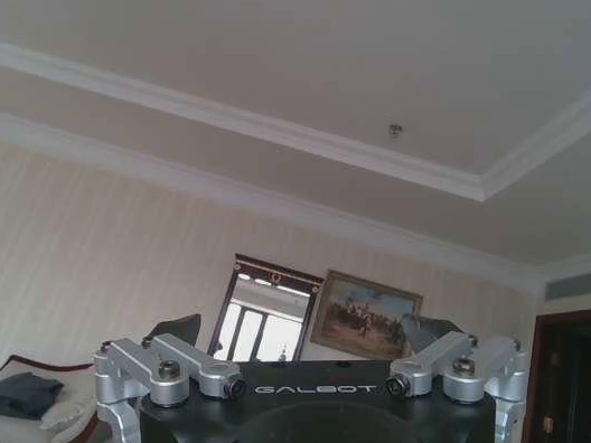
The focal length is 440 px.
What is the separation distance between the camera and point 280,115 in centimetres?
275.5

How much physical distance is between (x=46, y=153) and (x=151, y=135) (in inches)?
45.21

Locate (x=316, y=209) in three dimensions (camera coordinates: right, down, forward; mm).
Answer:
(174, -99, 3780)

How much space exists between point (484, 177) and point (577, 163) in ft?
2.061

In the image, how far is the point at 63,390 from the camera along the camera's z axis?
112.93 inches

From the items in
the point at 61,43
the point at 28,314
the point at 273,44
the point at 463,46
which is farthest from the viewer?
the point at 28,314

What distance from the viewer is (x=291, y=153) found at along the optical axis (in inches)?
116.75

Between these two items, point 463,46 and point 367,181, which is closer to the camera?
point 463,46

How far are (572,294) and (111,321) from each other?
3.487 m

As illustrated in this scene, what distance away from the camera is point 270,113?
109.07 inches

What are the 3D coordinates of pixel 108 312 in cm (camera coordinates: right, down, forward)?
(-147.0, 71.6, 339.8)

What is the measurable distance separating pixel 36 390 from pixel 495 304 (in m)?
3.461

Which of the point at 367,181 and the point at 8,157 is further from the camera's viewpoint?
the point at 8,157

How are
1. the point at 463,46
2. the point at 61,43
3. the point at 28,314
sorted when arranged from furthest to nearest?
1. the point at 28,314
2. the point at 61,43
3. the point at 463,46

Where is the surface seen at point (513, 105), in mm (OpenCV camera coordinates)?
(1045, -557, 2154)

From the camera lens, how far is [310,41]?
2.075 meters

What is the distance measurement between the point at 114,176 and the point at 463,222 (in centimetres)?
283.2

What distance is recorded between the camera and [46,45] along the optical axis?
2.645 meters

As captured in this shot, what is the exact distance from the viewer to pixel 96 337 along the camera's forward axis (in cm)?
331.3

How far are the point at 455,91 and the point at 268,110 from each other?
110.5cm

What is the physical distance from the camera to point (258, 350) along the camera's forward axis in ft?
11.126

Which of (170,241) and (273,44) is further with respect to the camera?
(170,241)

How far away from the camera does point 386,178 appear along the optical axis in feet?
9.650
